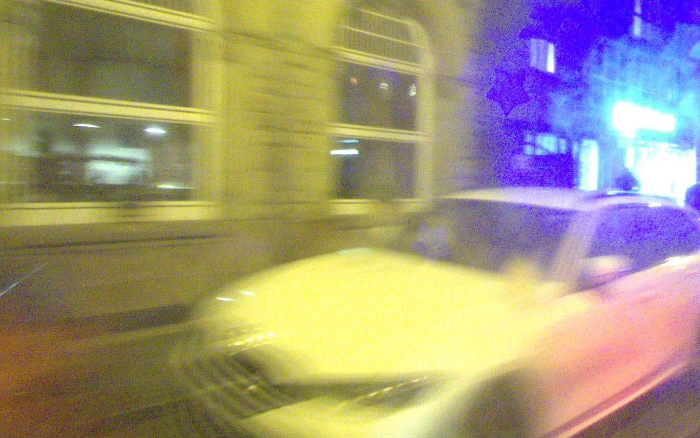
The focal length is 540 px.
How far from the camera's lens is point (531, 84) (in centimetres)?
1725

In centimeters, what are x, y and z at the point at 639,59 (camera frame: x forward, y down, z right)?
(2055, -605, 1145)

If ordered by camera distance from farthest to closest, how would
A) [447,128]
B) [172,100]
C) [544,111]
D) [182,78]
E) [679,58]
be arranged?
1. [679,58]
2. [544,111]
3. [447,128]
4. [182,78]
5. [172,100]

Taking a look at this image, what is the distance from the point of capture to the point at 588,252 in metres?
3.92

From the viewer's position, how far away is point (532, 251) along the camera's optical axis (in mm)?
4044

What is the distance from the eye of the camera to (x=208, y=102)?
5.74 metres

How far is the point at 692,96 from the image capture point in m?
24.7

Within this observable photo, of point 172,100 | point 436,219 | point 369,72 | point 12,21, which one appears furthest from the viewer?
point 369,72

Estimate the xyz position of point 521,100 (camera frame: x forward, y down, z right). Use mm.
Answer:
(16980, -3691, 5538)

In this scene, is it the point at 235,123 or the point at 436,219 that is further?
the point at 235,123

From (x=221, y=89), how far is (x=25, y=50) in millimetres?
1741

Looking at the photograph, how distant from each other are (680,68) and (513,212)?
26.3 metres

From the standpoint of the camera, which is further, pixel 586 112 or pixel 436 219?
pixel 586 112

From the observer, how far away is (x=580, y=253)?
4035 millimetres

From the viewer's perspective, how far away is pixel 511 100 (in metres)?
16.7

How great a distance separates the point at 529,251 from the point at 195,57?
4013 mm

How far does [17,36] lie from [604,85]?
62.2 ft

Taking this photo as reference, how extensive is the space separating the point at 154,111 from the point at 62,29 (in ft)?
3.39

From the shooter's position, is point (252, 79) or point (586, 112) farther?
point (586, 112)

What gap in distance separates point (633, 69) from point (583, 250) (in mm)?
19346

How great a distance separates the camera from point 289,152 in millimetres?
5970

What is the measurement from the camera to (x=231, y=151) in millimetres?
5629

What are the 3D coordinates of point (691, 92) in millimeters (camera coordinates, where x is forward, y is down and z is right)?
(24705, -5776, 16230)
